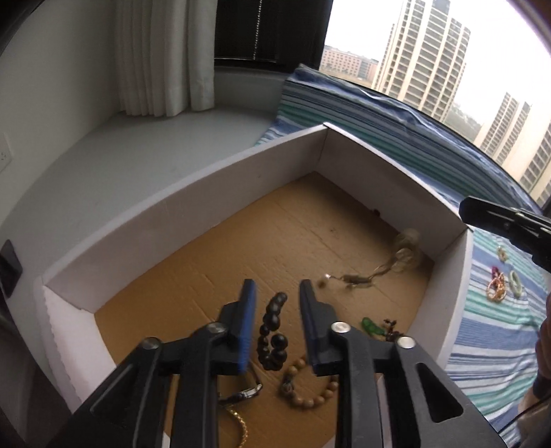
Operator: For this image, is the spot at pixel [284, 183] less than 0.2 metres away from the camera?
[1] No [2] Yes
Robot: 1
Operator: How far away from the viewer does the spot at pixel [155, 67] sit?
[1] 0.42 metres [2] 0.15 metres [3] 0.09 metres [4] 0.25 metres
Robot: 1
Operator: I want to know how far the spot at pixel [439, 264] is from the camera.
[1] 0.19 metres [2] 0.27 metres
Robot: 2
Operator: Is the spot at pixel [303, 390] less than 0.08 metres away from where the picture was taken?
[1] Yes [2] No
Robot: 2
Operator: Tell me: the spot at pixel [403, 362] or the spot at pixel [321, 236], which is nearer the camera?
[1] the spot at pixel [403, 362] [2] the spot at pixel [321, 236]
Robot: 1
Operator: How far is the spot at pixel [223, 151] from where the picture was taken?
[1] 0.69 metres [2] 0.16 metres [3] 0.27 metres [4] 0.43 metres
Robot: 4
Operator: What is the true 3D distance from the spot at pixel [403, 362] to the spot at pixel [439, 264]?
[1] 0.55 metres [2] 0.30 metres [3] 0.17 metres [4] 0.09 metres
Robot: 2
